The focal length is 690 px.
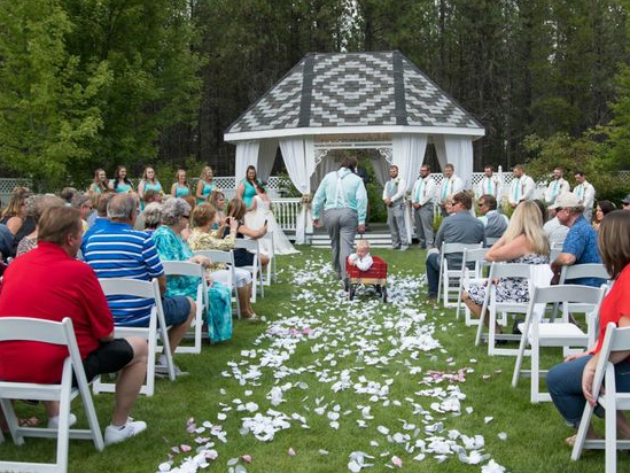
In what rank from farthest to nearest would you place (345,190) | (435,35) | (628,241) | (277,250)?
(435,35) > (277,250) > (345,190) > (628,241)

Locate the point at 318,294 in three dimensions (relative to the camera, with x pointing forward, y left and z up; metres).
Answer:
(10.15, -0.05, -0.85)

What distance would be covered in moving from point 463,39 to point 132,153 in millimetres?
21410

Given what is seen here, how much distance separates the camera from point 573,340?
199 inches

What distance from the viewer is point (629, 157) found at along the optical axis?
24.7 m

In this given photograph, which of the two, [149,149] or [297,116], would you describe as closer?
[297,116]

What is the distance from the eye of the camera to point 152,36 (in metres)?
25.9

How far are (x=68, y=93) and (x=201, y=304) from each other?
15.6m

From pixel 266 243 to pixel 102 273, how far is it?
624 centimetres

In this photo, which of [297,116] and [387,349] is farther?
[297,116]

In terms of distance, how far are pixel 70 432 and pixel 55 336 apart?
0.78 metres

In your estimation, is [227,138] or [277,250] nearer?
[277,250]

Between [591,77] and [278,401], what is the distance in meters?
37.4

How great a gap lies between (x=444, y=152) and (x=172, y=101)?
1211 cm

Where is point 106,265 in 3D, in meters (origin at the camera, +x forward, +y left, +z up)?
(5.31, 1.60, -0.22)

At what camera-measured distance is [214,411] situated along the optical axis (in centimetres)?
499

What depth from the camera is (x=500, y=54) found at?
38.4 metres

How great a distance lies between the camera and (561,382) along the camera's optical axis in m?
4.00

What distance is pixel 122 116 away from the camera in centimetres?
2510

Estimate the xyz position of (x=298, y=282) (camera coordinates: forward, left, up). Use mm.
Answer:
(11360, 264, -766)

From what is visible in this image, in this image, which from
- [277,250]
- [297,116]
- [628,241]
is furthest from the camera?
[297,116]

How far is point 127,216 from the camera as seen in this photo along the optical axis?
206 inches

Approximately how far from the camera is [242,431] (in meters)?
4.54
